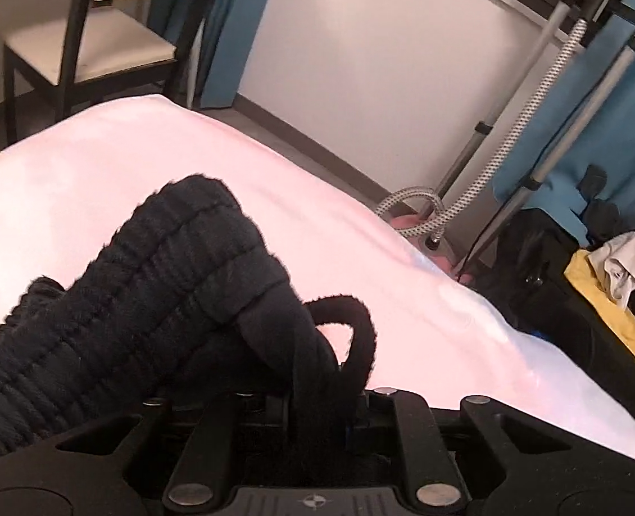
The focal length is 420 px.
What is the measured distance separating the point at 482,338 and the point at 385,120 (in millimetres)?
1153

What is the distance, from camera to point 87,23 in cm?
83.9

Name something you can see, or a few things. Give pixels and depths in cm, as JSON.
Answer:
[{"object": "steamer stand", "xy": [545, 81], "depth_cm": 69.0}, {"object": "ribbed waistband", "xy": [140, 301], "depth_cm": 10.2}, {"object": "chair", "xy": [95, 31], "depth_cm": 82.4}, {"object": "white bed", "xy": [39, 188], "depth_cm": 20.4}]

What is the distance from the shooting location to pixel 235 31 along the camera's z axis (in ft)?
4.24

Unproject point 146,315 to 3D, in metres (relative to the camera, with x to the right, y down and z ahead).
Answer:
(-0.044, 0.014, 0.102)

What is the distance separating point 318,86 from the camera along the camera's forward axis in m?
1.35

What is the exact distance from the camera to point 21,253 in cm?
17.7

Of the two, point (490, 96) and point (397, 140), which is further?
point (397, 140)

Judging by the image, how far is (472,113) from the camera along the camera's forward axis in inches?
45.15

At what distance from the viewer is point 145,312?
10.2 centimetres

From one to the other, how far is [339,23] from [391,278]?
3.996 feet

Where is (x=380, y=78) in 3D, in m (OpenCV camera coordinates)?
(0.198, -0.563, 1.233)

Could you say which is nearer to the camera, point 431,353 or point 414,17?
point 431,353

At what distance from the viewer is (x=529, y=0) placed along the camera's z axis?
3.096 feet

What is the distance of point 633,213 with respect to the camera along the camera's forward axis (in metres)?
0.97

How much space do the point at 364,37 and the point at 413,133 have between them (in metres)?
0.34

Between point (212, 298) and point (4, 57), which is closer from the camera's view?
point (212, 298)

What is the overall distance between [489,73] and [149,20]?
3.952ft
